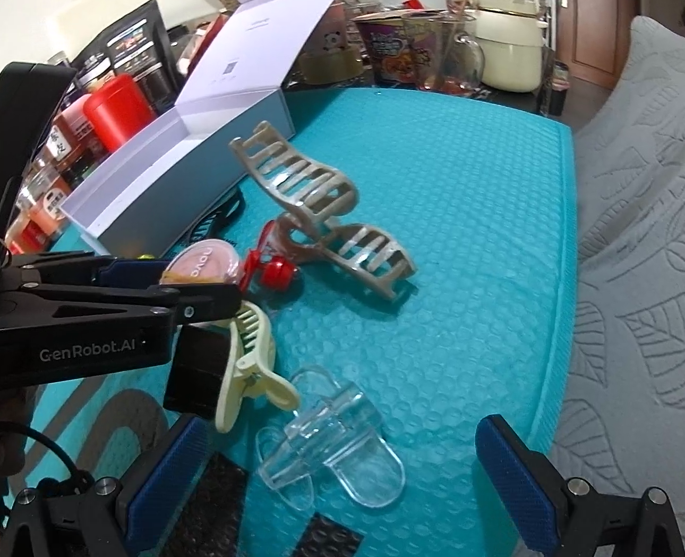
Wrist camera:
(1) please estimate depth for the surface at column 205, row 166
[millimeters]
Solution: 254 mm
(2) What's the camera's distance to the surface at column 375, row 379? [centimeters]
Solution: 15 cm
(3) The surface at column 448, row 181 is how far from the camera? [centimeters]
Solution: 22 cm
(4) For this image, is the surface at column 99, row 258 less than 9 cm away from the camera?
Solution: no
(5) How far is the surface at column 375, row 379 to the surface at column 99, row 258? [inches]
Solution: 6 in
